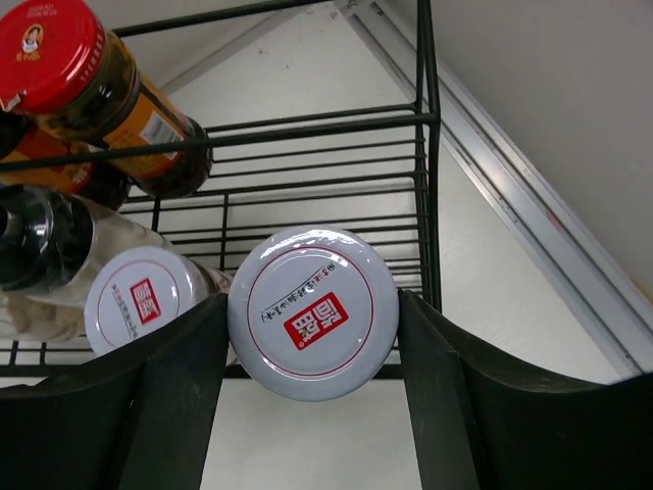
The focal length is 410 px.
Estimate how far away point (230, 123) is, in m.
0.493
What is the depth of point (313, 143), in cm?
46.8
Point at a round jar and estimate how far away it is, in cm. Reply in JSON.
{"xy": [71, 77], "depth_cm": 18.7}
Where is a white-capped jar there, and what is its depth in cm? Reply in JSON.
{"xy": [313, 310], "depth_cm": 13.2}
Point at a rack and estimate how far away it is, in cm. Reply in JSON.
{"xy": [243, 184], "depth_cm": 47.0}
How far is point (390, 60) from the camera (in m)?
0.490
